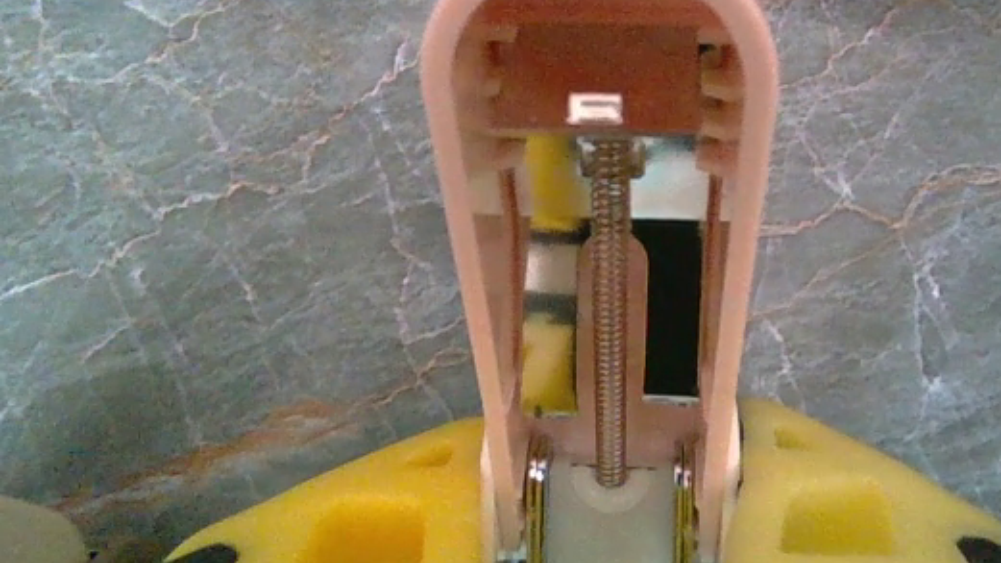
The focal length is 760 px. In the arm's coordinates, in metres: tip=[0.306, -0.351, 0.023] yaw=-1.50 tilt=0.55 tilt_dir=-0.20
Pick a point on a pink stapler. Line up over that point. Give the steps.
Pink stapler: at (606, 2)
Where the gripper would land: (615, 456)
Error right in the image: about -0.006 m
Error up in the image: about 0.046 m
Image right, in the arm's axes = (cos(yaw), sin(yaw)) = (cos(-1.50), sin(-1.50)) = (0.071, -0.997)
Image up, in the arm's axes = (-sin(yaw), cos(yaw)) = (0.997, 0.071)
Move = error right * image right + error up * image up = -0.006 * (0.071, -0.997) + 0.046 * (0.997, 0.071) = (0.045, 0.009) m
New position = tip + move = (0.306, -0.351) + (0.045, 0.009) = (0.351, -0.342) m
Length of the move = sqrt(0.045^2 + 0.009^2) = 0.046 m
Lined up already (within 0.02 m)? 0.046 >= 0.02, so no
